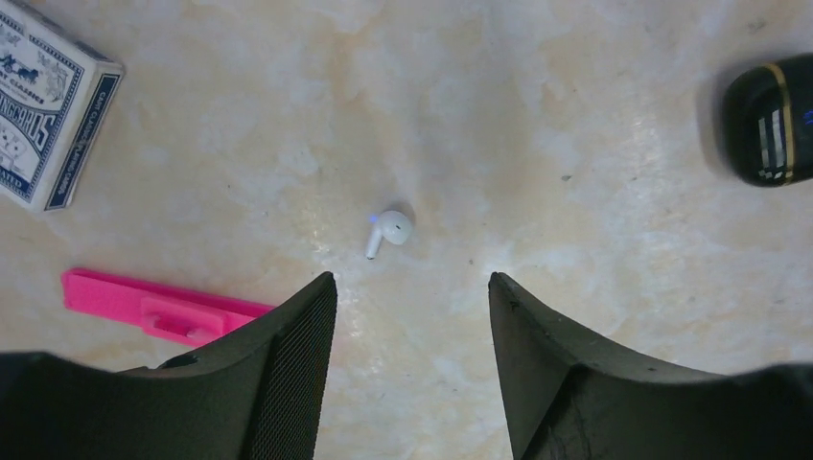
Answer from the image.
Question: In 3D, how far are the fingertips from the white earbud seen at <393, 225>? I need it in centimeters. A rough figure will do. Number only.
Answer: 7

